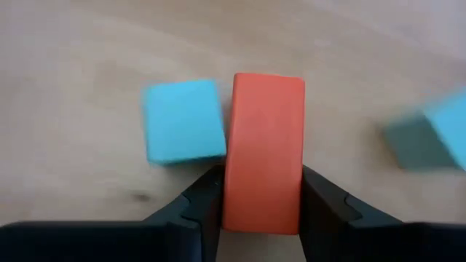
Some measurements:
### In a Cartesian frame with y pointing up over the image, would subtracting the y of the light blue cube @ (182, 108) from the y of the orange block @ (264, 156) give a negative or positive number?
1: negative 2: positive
1

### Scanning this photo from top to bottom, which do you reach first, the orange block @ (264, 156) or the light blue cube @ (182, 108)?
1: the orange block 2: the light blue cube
2

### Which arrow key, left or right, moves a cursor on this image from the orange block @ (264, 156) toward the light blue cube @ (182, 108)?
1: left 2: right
1

